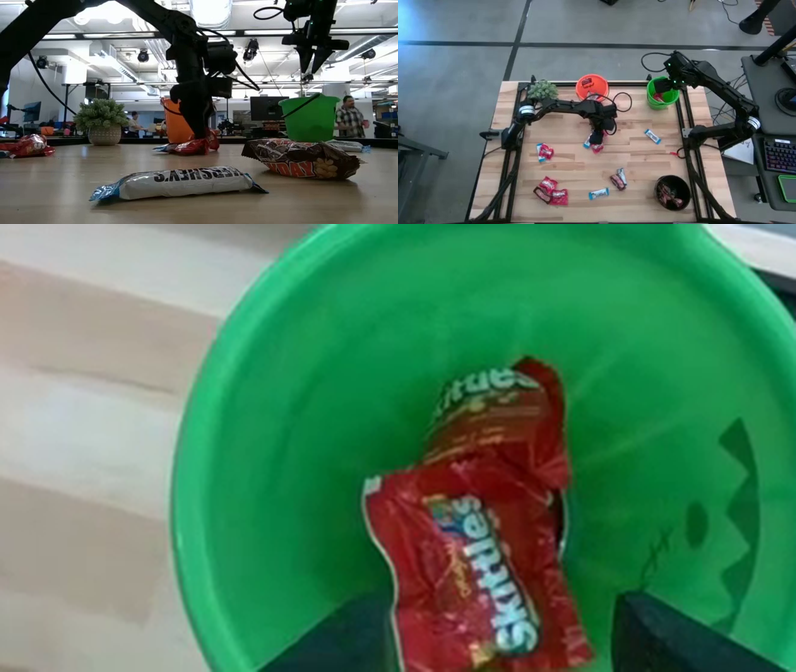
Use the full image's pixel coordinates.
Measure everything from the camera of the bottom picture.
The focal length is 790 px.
Left/right offset of the green bucket at (234, 389) with respect to the end effector in inches?
left by 2.5 inches

For the gripper to line up with the green bucket at (234, 389), what vertical move in the end effector's frame is needed in inches?
up by 0.5 inches

What advance is still needed to bring the fingertips level with the green bucket at (234, 389) in inches?
3.8 inches

